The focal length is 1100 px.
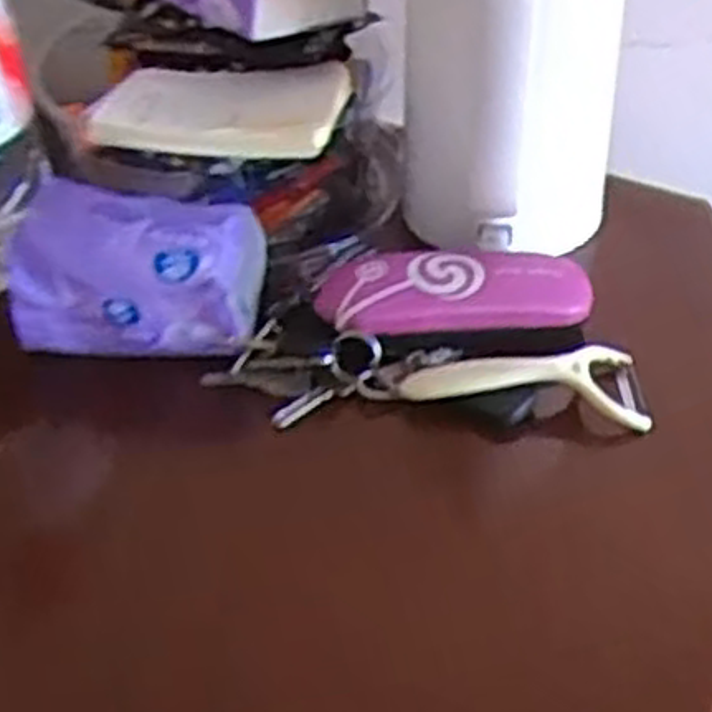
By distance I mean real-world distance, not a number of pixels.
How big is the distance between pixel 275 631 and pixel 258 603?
0.055m

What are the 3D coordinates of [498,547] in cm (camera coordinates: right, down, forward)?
(14.8, 20.0, 113.3)

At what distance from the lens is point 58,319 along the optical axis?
2.083 ft

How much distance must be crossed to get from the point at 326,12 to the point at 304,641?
0.721 metres

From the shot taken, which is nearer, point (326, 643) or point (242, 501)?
point (242, 501)

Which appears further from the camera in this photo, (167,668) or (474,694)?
(474,694)

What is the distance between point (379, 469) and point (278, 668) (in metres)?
0.299

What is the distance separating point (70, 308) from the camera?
0.628 metres

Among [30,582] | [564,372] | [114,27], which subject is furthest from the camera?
[30,582]

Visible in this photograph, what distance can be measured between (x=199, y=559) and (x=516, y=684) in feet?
1.530

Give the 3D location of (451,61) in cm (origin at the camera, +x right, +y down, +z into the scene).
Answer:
(5.4, -16.3, 61.9)

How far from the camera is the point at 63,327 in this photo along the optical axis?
2.095 feet

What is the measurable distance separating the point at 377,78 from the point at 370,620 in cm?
63.0

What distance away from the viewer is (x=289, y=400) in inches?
24.31

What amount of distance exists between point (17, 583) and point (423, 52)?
62.7 centimetres

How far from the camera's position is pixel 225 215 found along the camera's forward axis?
0.634 m

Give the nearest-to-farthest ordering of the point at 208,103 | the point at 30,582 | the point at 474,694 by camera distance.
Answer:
the point at 208,103 → the point at 30,582 → the point at 474,694

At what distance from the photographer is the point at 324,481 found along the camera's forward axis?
1018 mm

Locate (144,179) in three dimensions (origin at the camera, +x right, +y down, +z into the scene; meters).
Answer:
(-0.130, -0.109, 0.697)

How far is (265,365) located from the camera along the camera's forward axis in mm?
629

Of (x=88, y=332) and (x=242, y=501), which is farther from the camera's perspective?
(x=242, y=501)

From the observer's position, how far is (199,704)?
3.789 feet

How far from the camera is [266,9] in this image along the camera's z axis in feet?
2.133
